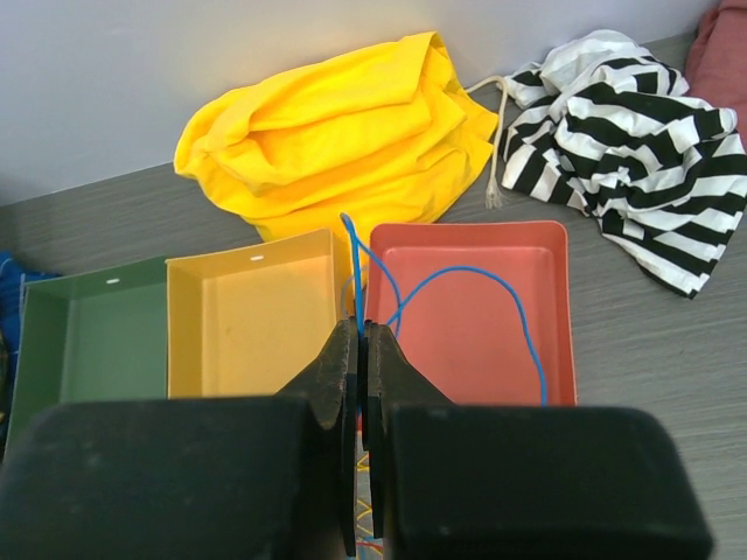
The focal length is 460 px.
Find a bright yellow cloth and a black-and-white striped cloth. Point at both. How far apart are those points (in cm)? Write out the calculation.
Bright yellow cloth: pixel (371, 133), depth ≈ 42.8 cm
Black-and-white striped cloth: pixel (608, 140), depth ≈ 41.3 cm
Offset across the image ≈ 21.6 cm
Depth offset = 42.8 − 41.3 = 1.5 cm
Total distance = √(offset across the image² + depth offset²) = √(21.6² + 1.5²) = 21.7 cm
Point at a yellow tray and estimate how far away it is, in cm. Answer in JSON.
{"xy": [252, 309], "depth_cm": 50.4}
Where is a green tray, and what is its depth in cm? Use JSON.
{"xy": [95, 326], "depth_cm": 54.7}
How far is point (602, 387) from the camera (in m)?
0.417
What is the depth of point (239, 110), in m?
0.429
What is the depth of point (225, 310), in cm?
51.1
